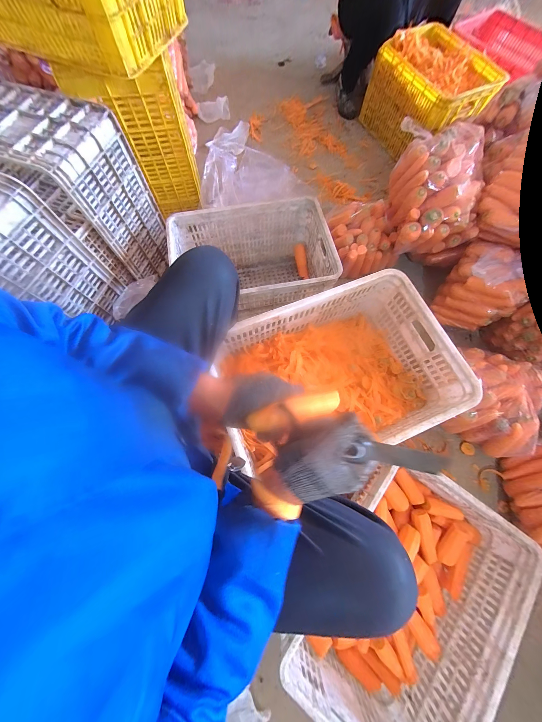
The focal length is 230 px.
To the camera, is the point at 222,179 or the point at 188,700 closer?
the point at 188,700

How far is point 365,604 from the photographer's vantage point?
0.970 ft

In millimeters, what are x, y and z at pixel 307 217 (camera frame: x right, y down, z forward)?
(135, -533, 863)

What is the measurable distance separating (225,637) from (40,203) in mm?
861

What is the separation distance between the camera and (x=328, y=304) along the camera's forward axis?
2.260 ft

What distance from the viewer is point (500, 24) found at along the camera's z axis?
123.6 cm

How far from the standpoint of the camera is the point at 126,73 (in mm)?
591

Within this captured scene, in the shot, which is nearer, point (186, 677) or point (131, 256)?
point (186, 677)

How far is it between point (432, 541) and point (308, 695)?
0.43 metres

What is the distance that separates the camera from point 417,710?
512 millimetres

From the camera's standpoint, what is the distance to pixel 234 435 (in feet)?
1.71

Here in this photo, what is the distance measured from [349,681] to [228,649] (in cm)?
61.7

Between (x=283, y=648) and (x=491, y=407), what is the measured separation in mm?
773

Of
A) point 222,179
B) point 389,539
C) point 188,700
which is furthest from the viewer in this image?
point 222,179

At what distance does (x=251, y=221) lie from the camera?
85.1 cm

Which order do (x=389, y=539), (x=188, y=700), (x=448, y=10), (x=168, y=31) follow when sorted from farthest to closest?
(x=448, y=10)
(x=168, y=31)
(x=389, y=539)
(x=188, y=700)

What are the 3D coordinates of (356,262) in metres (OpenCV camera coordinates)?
(0.321, -0.369, 0.871)

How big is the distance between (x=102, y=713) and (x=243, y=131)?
1.78m

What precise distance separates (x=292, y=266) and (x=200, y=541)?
1.02 m

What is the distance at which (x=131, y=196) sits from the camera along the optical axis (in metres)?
0.76

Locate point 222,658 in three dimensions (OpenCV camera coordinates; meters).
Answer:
(-0.046, 0.279, 0.218)

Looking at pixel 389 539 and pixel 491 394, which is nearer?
pixel 389 539

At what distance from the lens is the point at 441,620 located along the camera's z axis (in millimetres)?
580
